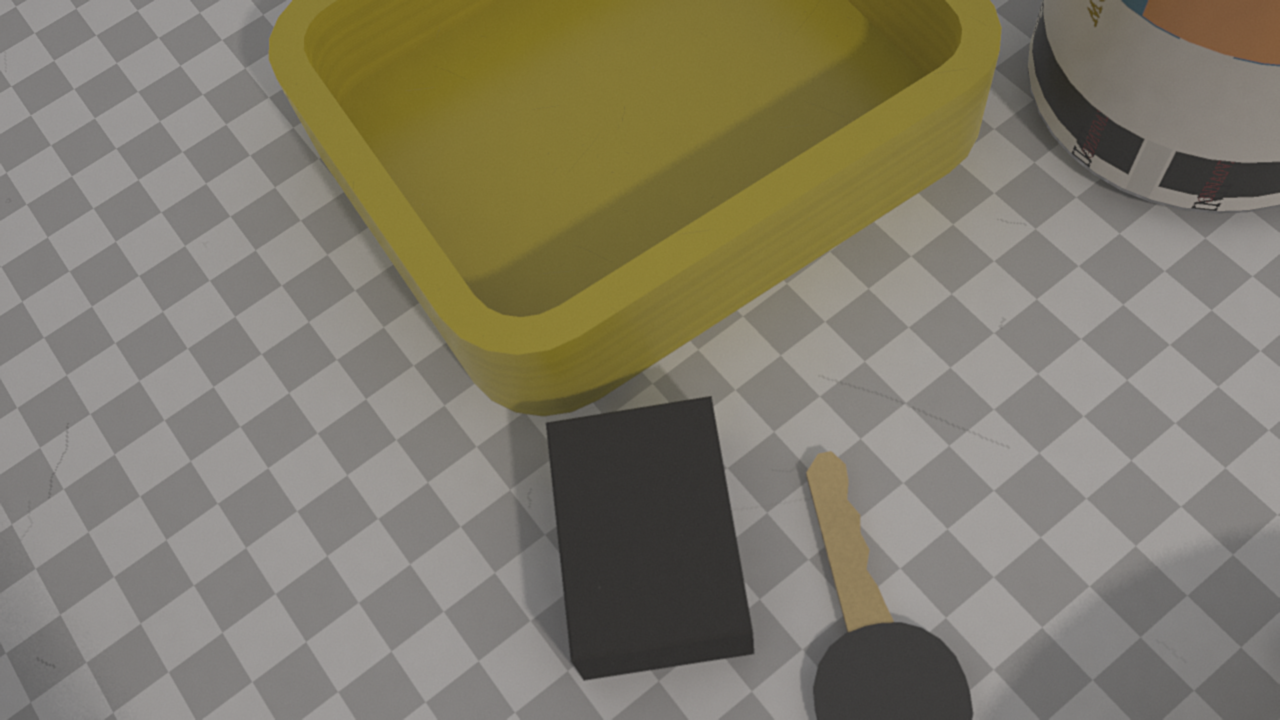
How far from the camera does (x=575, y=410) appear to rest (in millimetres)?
225

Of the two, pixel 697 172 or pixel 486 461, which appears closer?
pixel 486 461

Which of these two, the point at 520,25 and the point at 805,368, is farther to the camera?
the point at 520,25

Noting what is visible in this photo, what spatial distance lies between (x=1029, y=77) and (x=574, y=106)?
93 mm

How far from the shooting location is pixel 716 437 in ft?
0.665

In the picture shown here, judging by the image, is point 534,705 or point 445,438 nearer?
point 534,705

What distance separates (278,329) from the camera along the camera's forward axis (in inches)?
9.41

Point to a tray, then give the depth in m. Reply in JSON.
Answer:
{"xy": [623, 157], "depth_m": 0.246}

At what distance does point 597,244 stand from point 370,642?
3.38 inches

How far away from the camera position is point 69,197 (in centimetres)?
25.9

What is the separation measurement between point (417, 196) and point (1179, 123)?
14.4cm

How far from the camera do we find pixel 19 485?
22.9cm

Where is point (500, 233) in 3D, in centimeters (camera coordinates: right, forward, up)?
(-2.8, 24.0, 2.5)

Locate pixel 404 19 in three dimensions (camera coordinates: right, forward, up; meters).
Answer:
(-0.050, 0.255, 0.072)

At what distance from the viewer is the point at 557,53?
0.851ft

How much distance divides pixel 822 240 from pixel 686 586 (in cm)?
7.5

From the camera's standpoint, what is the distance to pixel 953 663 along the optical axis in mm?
195

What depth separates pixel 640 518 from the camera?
0.648 ft
